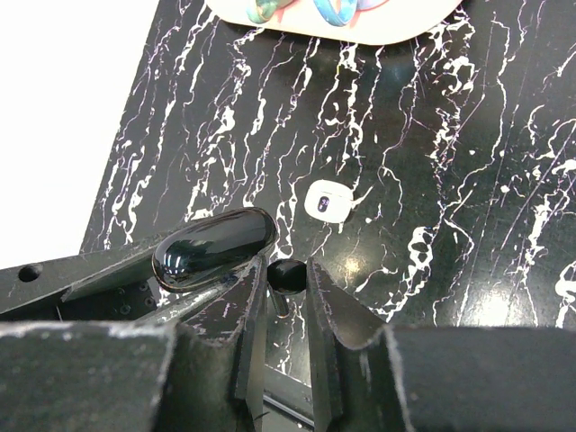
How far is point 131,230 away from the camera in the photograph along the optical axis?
55.5 centimetres

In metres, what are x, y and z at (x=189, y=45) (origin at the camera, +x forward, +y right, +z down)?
(0.569, -0.166, -0.284)

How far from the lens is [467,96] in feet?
1.21

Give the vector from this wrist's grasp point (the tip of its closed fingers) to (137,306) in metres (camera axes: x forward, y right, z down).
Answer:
(0.053, -0.087, 0.030)

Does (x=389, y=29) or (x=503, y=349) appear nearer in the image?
(x=503, y=349)

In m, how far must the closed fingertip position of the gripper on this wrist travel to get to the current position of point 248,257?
0.02

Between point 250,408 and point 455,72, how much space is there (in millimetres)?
410

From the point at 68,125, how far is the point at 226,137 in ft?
0.96

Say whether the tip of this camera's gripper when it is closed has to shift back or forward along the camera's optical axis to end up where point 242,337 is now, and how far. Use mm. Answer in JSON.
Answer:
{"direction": "back", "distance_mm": 79}

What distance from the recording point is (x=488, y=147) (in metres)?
0.35

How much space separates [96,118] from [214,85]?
0.24 m

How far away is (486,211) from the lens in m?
0.34

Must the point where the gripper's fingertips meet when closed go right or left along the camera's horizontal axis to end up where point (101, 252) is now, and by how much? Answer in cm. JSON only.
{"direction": "left", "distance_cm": 8.4}

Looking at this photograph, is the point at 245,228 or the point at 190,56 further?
the point at 190,56

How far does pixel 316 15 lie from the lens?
1.426ft

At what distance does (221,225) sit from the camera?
0.470 feet

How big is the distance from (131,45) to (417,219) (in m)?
0.58

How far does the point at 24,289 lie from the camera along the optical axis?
0.15 meters

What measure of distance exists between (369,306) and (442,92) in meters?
0.24

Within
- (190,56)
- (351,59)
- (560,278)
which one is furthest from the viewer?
(190,56)

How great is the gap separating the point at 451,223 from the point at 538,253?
7.8 cm

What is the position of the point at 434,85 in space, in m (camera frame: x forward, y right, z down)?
(0.385, 0.157, -0.147)

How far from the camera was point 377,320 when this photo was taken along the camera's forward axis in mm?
81

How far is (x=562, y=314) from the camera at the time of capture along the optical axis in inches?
11.92

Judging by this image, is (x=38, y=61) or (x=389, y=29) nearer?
(x=389, y=29)

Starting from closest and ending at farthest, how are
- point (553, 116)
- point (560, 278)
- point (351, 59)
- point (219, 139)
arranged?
1. point (560, 278)
2. point (553, 116)
3. point (351, 59)
4. point (219, 139)

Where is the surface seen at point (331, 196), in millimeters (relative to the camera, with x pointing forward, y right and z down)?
(392, 44, -26)
